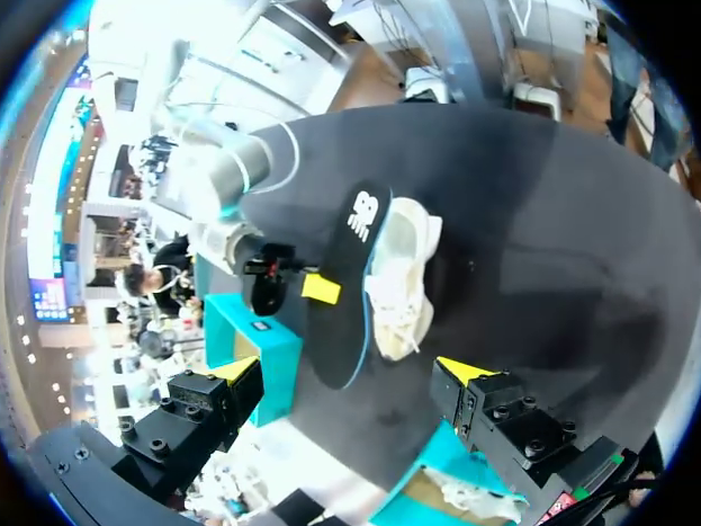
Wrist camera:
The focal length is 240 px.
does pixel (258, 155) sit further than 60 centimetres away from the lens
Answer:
No.
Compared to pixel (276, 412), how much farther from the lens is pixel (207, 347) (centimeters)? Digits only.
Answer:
15.4
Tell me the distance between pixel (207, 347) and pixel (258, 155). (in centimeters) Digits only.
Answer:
72.3
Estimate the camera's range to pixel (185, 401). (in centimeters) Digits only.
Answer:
5.7
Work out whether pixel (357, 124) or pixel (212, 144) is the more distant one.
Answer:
pixel (357, 124)
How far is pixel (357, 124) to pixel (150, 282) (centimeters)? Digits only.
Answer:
155.5
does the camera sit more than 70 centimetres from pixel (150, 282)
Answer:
Yes.
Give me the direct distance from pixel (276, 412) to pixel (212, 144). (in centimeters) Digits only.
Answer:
71.1
